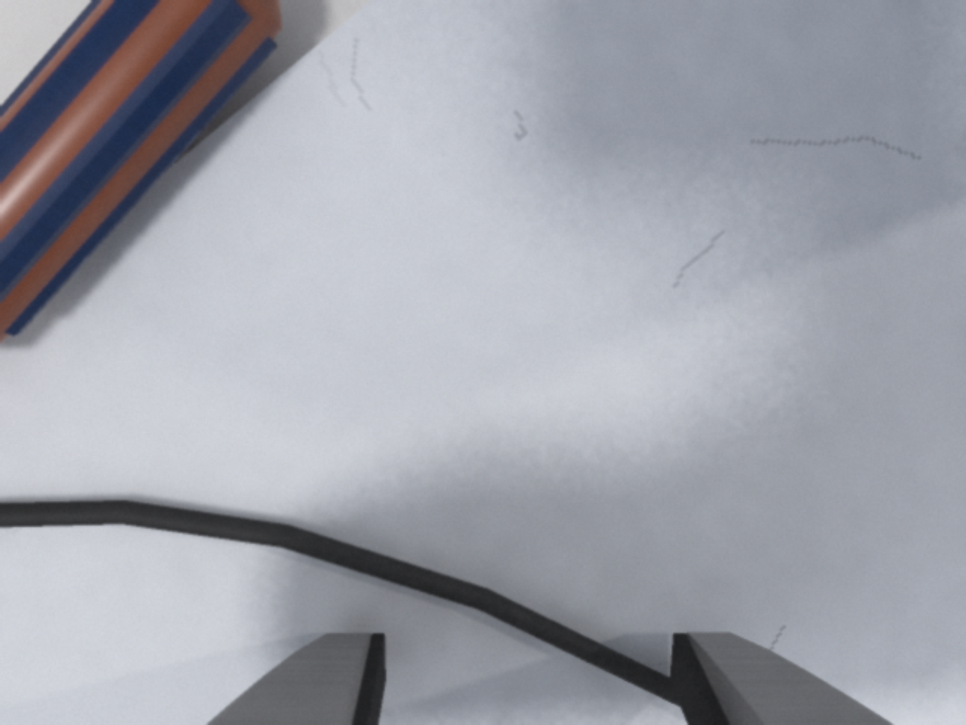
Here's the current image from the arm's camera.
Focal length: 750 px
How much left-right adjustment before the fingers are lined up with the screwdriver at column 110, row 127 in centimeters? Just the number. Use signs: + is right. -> -5.3
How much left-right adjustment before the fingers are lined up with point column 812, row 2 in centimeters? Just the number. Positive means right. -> 4.2
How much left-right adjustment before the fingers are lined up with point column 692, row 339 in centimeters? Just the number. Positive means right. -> 2.6
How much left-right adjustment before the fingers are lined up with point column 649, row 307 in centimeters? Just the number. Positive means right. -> 1.9
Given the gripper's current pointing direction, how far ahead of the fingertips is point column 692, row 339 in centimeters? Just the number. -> 0.7
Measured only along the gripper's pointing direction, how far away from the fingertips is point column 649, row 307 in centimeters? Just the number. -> 0.7
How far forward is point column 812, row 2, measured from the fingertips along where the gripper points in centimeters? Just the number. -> 1.0
